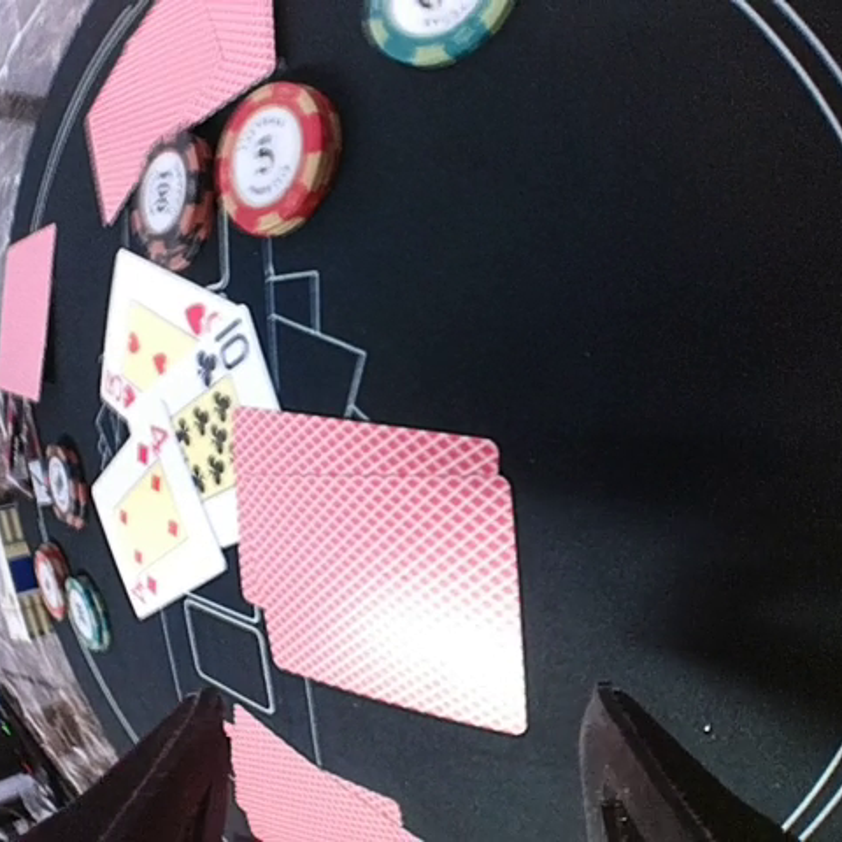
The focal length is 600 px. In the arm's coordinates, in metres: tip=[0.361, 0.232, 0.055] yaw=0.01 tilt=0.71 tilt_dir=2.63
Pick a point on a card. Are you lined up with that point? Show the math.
Card: at (381, 579)
Going straight down, the gripper lands at: (513, 639)
Error right in the picture ~ -0.038 m
Error up in the picture ~ 0.005 m
Picture right, in the arm's axes = (cos(yaw), sin(yaw)) = (cos(0.01), sin(0.01)) = (1.000, 0.010)
Picture up, in the arm's axes = (-sin(yaw), cos(yaw)) = (-0.010, 1.000)
Move = error right * picture right + error up * picture up = -0.038 * (1.000, 0.010) + 0.005 * (-0.010, 1.000) = (-0.038, 0.005) m
Target = tip + move = (0.361, 0.232) + (-0.038, 0.005) = (0.323, 0.237) m
Length of the move = sqrt((-0.038)**2 + 0.005**2) = 0.038 m
Lined up (within 0.02 m)? 0.038 >= 0.02, so no
